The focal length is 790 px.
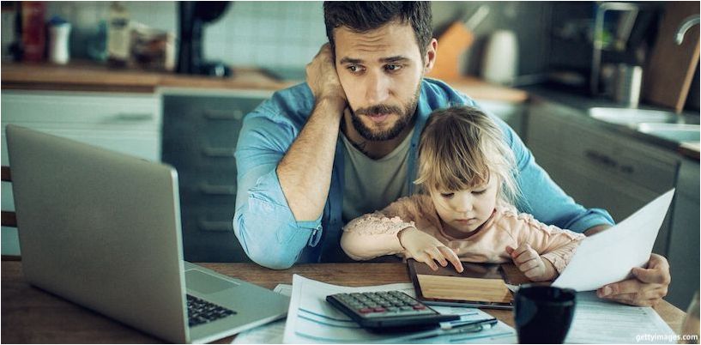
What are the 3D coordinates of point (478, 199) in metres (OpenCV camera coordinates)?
(0.26, 0.05, 1.58)

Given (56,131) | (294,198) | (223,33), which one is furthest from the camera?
(223,33)

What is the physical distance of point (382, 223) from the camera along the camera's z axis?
1.54 metres

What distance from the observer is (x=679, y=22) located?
3111 mm

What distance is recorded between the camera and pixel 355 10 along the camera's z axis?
1767mm

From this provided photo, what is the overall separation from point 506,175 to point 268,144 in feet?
1.65

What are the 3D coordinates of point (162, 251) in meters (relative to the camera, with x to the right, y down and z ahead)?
(-0.23, 0.10, 0.99)

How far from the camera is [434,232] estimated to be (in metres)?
1.61

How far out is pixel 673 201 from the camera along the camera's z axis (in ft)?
7.97

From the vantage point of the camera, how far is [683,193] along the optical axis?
2385 mm

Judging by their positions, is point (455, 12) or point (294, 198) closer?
point (294, 198)

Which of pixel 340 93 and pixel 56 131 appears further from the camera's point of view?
pixel 56 131

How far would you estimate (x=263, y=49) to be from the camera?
3.73 m

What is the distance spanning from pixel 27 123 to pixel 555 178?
2.06 meters

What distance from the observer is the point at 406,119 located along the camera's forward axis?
1.83 meters

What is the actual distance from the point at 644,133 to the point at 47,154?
201 centimetres

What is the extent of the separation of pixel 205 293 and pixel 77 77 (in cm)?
200

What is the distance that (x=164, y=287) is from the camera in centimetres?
100

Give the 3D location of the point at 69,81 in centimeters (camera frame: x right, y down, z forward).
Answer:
(-105, -34, 296)

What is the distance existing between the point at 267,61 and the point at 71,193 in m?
2.72

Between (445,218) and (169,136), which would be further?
(169,136)

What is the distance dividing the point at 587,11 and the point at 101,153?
333cm

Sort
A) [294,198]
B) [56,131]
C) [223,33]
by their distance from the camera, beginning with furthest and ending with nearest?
[223,33], [56,131], [294,198]
